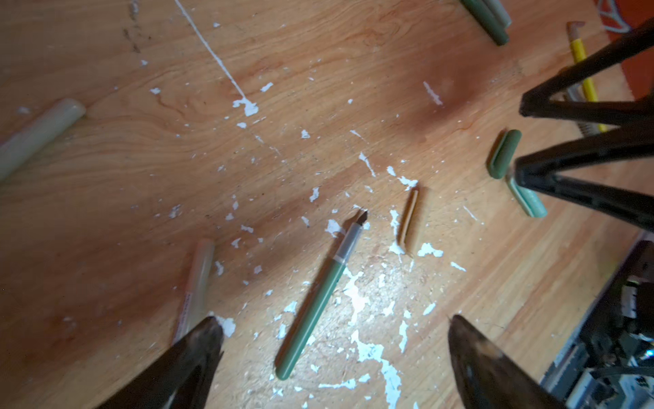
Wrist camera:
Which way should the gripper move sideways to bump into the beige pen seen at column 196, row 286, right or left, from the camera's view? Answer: left
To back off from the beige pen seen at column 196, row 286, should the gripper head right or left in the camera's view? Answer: right
